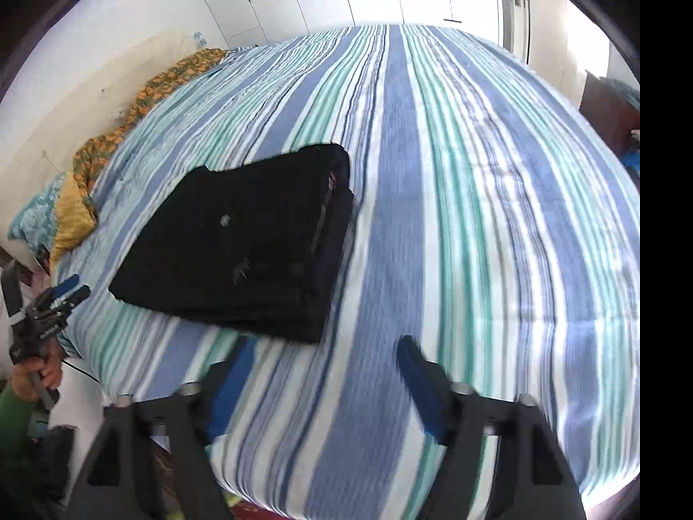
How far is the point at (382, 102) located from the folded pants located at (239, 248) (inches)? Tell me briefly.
Looks like 14.4 inches.
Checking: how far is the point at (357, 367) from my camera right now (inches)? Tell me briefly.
About 7.2 inches.
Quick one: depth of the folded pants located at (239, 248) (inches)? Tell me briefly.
Roughly 7.8 inches from the viewpoint.
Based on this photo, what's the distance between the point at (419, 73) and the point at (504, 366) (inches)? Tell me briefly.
~23.2 inches
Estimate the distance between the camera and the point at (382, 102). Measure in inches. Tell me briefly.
Estimated at 13.8 inches.
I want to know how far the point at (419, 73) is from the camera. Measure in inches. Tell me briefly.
15.3 inches.
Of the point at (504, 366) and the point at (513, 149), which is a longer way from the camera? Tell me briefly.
The farther one is the point at (513, 149).
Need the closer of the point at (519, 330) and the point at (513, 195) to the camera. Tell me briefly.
That's the point at (519, 330).
